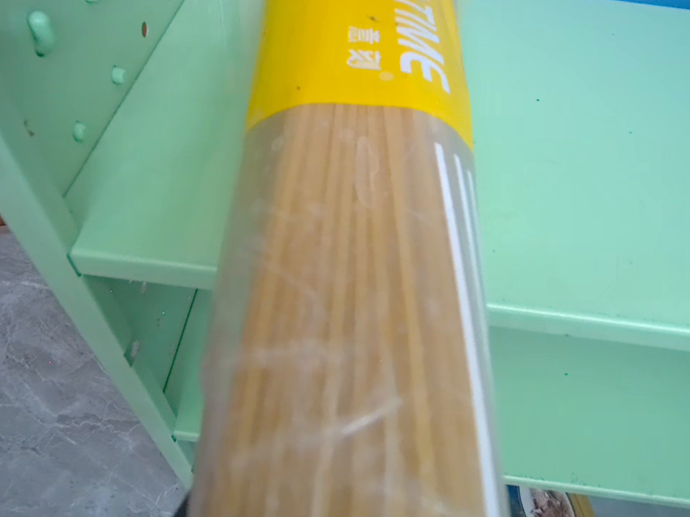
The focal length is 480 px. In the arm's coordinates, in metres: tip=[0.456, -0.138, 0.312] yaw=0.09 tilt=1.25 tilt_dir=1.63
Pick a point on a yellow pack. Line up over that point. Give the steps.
Yellow pack: pixel (360, 27)
Where the gripper would land: (335, 500)
Error right in the picture ≈ 0.002 m
Error up in the picture ≈ 0.092 m
Picture right, in the arm's axes = (cos(yaw), sin(yaw)) = (cos(0.09), sin(0.09)) = (0.996, 0.090)
Picture up, in the arm's axes = (-sin(yaw), cos(yaw)) = (-0.090, 0.996)
Move = error right * picture right + error up * picture up = 0.002 * (0.996, 0.090) + 0.092 * (-0.090, 0.996) = (-0.006, 0.092) m
Target = tip + move = (0.456, -0.138) + (-0.006, 0.092) = (0.450, -0.046) m
Distance to move = sqrt((-0.006)^2 + 0.092^2) = 0.092 m
Lined up to begin with (within 0.02 m)? 0.092 >= 0.02, so no
